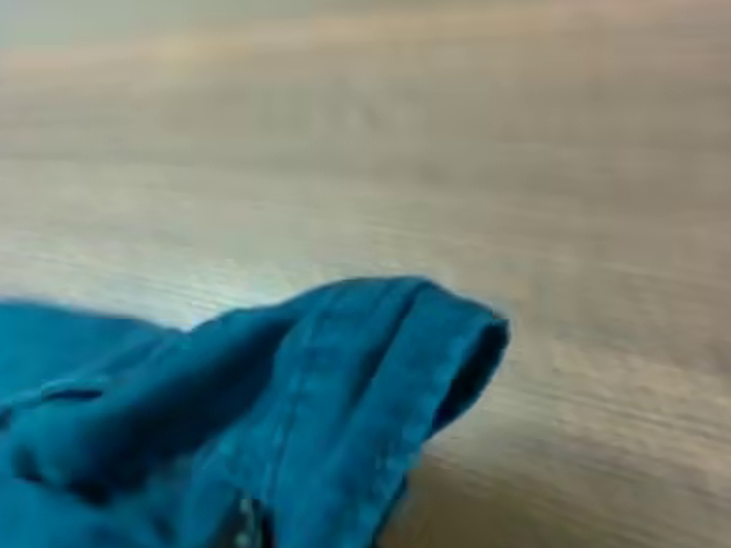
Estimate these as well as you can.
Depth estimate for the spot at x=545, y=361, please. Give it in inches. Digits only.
5.6
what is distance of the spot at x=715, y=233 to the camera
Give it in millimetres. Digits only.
149
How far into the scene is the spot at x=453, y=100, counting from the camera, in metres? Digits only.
0.209
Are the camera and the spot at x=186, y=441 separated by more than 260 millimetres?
no
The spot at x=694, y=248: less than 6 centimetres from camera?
no
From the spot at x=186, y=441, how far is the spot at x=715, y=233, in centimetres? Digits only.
13.7
